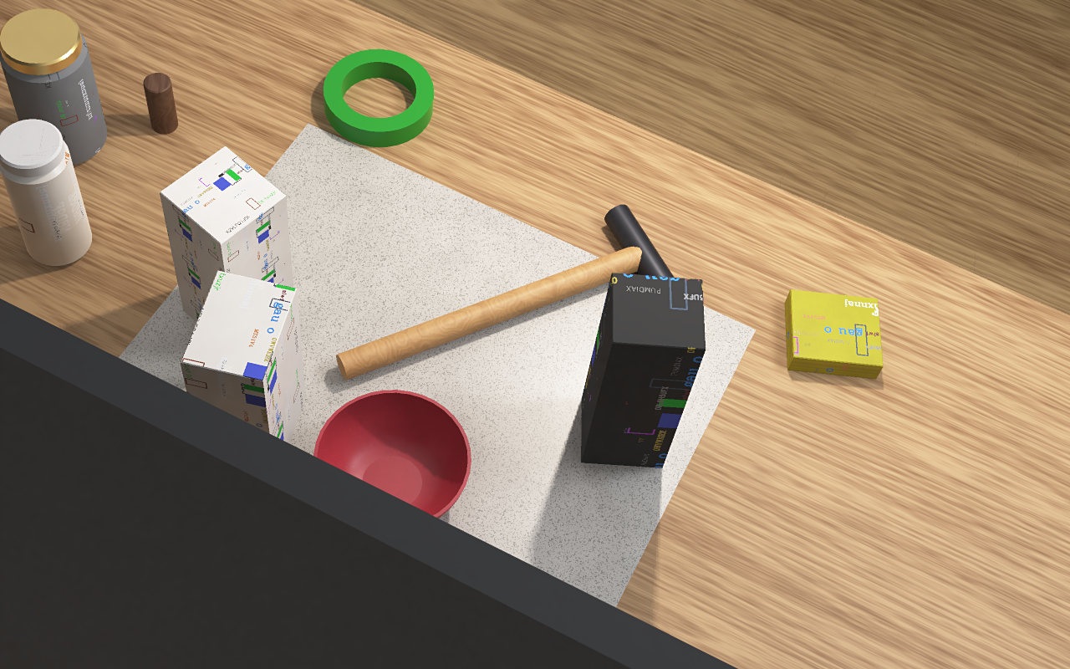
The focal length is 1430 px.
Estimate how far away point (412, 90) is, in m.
1.486
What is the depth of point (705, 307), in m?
1.380
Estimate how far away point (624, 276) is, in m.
1.143
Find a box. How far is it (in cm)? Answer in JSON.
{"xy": [248, 353], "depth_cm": 110.2}
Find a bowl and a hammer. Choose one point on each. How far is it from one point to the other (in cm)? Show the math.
Bowl: at (399, 447), depth ≈ 126.1 cm
Hammer: at (514, 299), depth ≈ 133.3 cm
Difference in the image plane ≈ 16.5 cm
Depth difference = 133.3 − 126.1 = 7.2 cm
Straight-line distance = √(difference in the image plane² + depth difference²) = √(16.5² + 7.2²) = 18.0 cm
